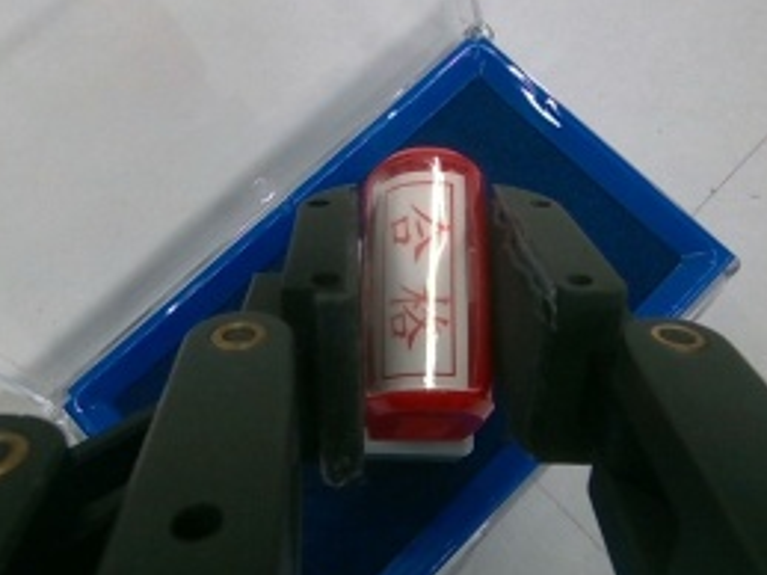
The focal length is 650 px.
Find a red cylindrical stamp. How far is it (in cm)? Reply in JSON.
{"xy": [424, 203], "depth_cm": 10.5}
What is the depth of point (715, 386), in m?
0.070
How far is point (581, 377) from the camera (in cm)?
8.6
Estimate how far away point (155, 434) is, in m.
0.063
